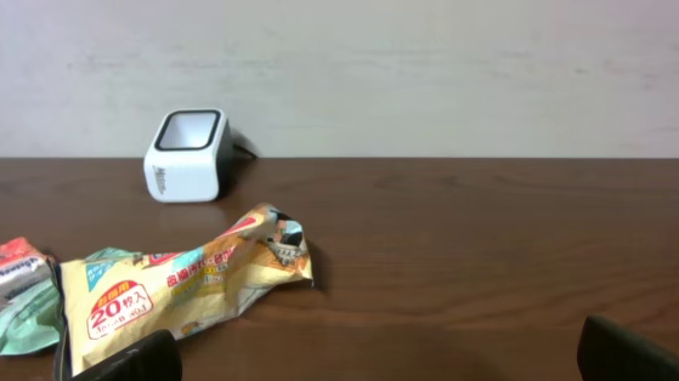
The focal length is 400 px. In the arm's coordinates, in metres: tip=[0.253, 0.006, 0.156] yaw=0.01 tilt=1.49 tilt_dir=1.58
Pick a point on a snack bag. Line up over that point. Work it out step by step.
Snack bag: at (136, 293)
Going straight down, the gripper lands: below the image
Gap right in the image ~ -0.154 m
Gap up in the image ~ 0.132 m
Image right, in the arm's axes = (cos(yaw), sin(yaw)) = (cos(0.01), sin(0.01)) = (1.000, 0.010)
Image up, in the arm's axes = (-sin(yaw), cos(yaw)) = (-0.010, 1.000)
Move = gap right * image right + gap up * image up = -0.154 * (1.000, 0.010) + 0.132 * (-0.010, 1.000) = (-0.155, 0.130) m
Goal = tip + move = (0.253, 0.006) + (-0.155, 0.130) = (0.098, 0.136) m
Distance to move = sqrt((-0.155)**2 + 0.130**2) = 0.202 m
Lined up before moving (within 0.02 m)? 0.202 >= 0.02, so no
